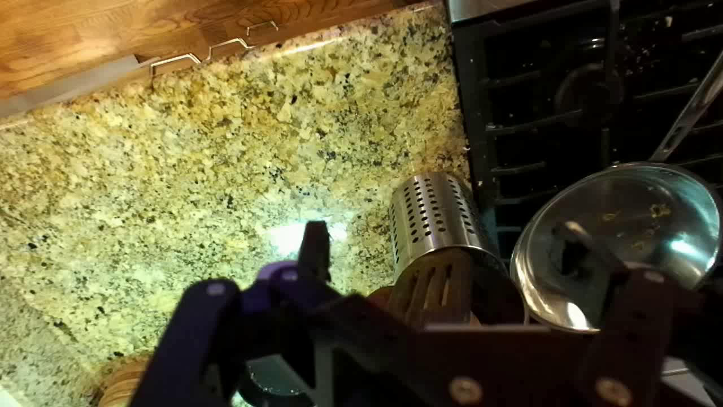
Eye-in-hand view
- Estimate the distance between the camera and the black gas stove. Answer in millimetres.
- ~519 mm
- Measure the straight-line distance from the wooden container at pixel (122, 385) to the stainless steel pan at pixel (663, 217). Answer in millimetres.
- ~908 mm
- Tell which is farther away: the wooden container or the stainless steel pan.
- the wooden container
